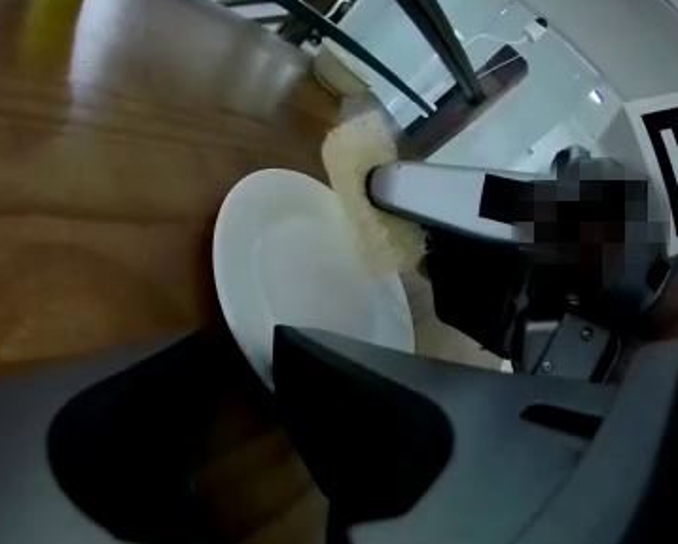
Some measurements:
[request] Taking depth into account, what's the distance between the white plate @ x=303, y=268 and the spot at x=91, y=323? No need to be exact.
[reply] 114 millimetres
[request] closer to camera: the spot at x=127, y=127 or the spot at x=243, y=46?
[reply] the spot at x=127, y=127
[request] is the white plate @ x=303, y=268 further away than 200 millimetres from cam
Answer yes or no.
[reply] no
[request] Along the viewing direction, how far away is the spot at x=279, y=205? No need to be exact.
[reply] 169 millimetres
